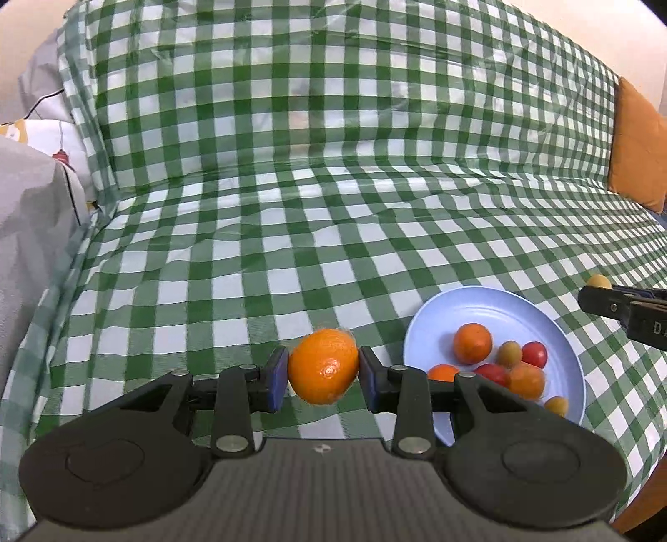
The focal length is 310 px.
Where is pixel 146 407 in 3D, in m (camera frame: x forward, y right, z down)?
(0.073, -0.051, 0.037)

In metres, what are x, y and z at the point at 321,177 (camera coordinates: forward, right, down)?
(0.495, -0.006, -0.167)

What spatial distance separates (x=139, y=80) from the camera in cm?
35.2

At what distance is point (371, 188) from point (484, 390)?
1.433 feet

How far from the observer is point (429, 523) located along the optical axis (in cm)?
3.7

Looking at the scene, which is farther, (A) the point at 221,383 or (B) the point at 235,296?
(B) the point at 235,296

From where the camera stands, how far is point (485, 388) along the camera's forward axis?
8.2 cm

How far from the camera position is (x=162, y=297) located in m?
0.301

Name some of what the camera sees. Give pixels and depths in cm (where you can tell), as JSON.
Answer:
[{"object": "green-and-white checked cloth", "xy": [333, 208], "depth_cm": 43.9}, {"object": "small yellow-green fruit", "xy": [510, 352], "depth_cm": 25.2}, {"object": "orange cushion", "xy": [637, 146]}, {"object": "pale blue plate", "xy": [454, 309], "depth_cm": 30.6}, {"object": "mandarin", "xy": [324, 366], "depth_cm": 12.9}, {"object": "red tomato", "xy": [534, 353], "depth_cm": 24.5}]

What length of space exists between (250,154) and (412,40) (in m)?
0.371

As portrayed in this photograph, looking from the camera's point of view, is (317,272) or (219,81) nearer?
(317,272)

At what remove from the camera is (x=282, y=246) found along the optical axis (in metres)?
0.374

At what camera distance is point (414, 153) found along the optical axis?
56.1cm

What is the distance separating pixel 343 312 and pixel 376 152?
0.363 meters

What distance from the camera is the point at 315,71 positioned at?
43.1 cm

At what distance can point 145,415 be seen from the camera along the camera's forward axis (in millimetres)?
63

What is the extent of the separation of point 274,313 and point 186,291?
10.2 cm

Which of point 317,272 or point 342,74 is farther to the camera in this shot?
point 342,74
